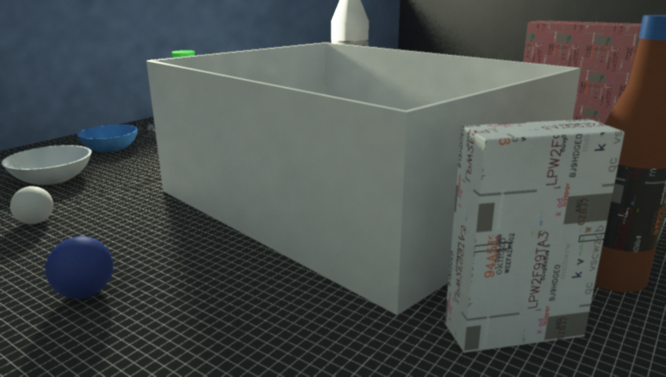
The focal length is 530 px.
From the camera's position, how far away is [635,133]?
425 millimetres

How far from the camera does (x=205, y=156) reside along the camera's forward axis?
1.972 feet

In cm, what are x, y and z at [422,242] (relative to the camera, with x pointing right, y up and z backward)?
(7.3, -4.4, -43.6)

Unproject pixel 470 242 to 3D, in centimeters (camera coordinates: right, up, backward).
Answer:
(9.5, -3.7, -36.6)

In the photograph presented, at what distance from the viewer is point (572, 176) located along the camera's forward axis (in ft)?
1.168

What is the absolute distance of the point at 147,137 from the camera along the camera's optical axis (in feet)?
3.148

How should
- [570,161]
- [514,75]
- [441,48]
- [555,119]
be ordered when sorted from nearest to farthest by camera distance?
[570,161], [555,119], [514,75], [441,48]

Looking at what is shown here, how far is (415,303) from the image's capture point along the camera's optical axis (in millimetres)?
453

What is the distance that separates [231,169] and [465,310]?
29.6cm

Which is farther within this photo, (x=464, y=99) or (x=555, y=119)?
(x=555, y=119)

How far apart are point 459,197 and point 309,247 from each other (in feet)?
0.565

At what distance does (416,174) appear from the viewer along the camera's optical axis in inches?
15.98

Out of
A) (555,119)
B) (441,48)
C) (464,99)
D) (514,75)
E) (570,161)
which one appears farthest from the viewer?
(441,48)

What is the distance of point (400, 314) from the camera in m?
0.439

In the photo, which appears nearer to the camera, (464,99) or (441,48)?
(464,99)

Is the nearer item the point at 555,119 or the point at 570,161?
the point at 570,161

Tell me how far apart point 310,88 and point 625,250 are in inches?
20.54

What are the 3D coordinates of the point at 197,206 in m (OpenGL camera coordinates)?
(-0.165, -0.022, -0.646)

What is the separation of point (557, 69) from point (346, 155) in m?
0.301

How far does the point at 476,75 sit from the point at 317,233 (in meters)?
0.316

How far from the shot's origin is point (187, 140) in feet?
2.040

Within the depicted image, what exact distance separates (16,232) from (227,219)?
233 millimetres

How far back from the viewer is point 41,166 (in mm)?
773
